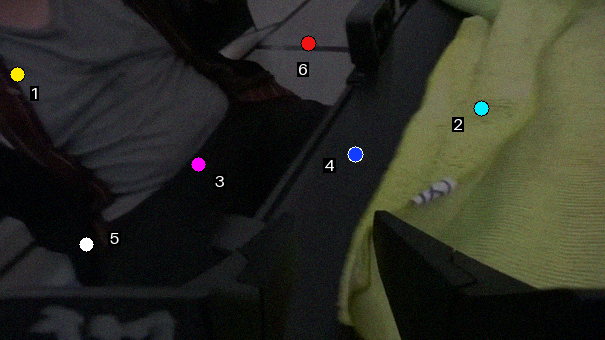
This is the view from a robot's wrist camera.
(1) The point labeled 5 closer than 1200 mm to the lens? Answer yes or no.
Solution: Yes.
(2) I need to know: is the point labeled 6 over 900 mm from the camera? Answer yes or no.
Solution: Yes.
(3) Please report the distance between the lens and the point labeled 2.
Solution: 206 mm.
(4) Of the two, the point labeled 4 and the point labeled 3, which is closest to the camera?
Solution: The point labeled 4.
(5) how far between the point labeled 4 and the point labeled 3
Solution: 424 mm.
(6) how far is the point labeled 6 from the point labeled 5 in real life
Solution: 1930 mm.
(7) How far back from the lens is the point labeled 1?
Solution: 469 mm.
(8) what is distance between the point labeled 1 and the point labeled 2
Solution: 632 mm.
